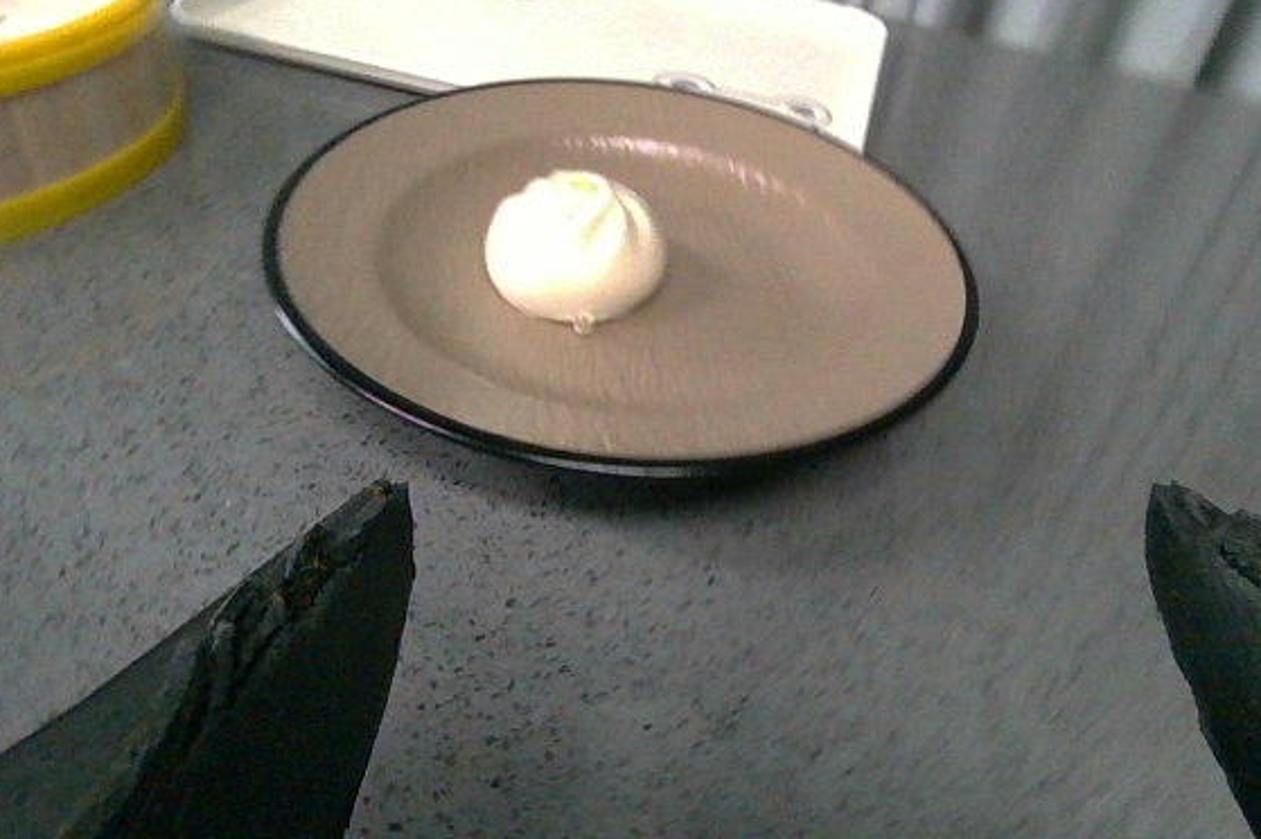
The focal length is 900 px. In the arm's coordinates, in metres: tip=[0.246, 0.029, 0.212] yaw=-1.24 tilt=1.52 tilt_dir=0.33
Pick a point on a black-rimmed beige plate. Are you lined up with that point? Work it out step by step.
Black-rimmed beige plate: pixel (810, 314)
Where the gripper would land if lowered vertically: below the picture
Error right in the picture ≈ 0.040 m
Error up in the picture ≈ 0.181 m
Picture right, in the arm's axes = (cos(yaw), sin(yaw)) = (cos(-1.24), sin(-1.24)) = (0.325, -0.946)
Picture up, in the arm's axes = (-sin(yaw), cos(yaw)) = (0.946, 0.325)
Move = error right × picture right + error up × picture up = 0.040 × (0.325, -0.946) + 0.181 × (0.946, 0.325) = (0.184, 0.021) m
Goal = tip + move = (0.246, 0.029) + (0.184, 0.021) = (0.430, 0.050) m
Distance to move = √(0.184² + 0.021²) = 0.185 m
Lined up (within 0.02 m)? 0.185 ≥ 0.02, so no
